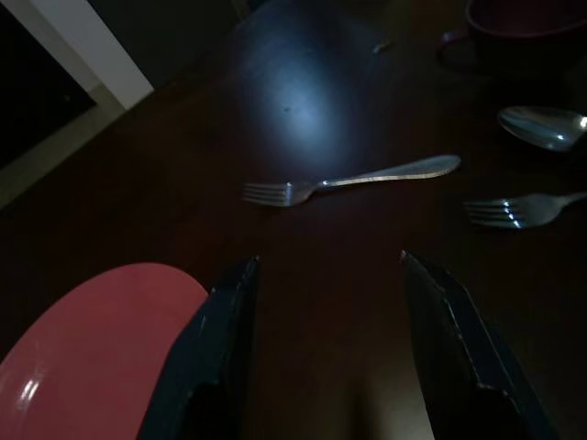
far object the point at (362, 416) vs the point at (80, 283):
The point at (80, 283)
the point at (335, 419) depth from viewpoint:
19.7cm
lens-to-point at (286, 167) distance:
32.9cm
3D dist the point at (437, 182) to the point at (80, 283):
31.8cm
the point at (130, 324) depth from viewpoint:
29.0cm
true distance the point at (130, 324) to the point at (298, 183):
17.4cm
